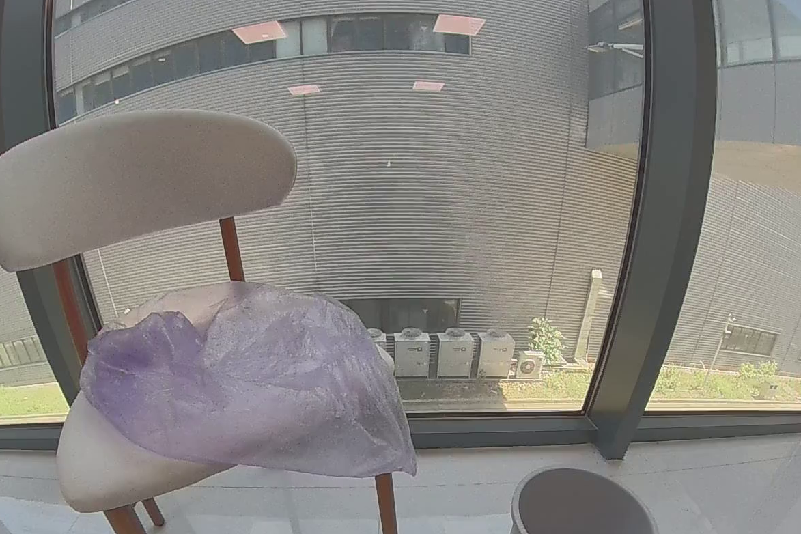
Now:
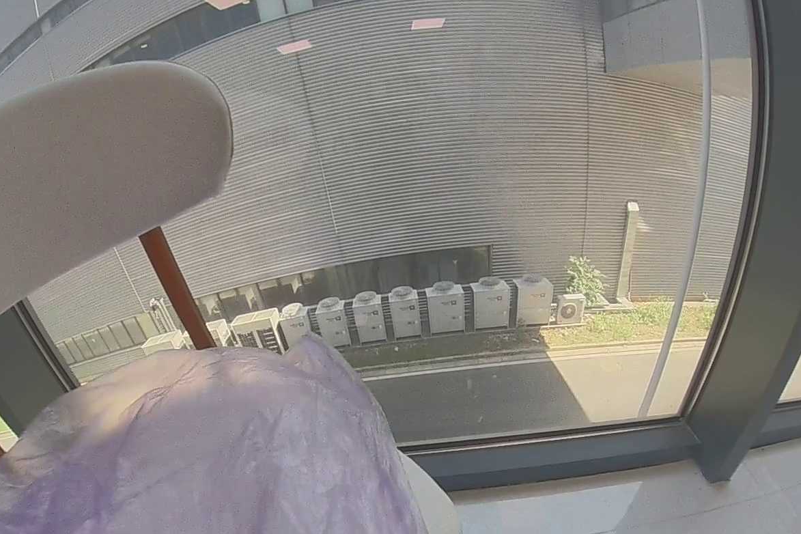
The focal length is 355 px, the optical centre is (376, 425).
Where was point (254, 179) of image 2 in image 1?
[285, 203]
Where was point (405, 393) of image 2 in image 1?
hidden
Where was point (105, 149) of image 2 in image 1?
[223, 164]
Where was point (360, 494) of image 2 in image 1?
[347, 334]
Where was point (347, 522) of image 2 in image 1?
[341, 339]
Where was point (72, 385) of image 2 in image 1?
[100, 334]
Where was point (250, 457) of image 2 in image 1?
[293, 321]
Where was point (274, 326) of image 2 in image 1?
hidden
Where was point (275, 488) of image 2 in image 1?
[306, 330]
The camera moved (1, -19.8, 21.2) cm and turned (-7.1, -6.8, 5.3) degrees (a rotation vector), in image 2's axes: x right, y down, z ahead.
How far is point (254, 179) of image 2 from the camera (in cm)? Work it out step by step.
In image 1: (285, 203)
Lens distortion: too large to triangulate
Depth by eye ≈ 45.2 cm
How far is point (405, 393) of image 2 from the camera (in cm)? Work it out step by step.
In image 1: hidden, so can't triangulate
Depth by eye ≈ 70.0 cm
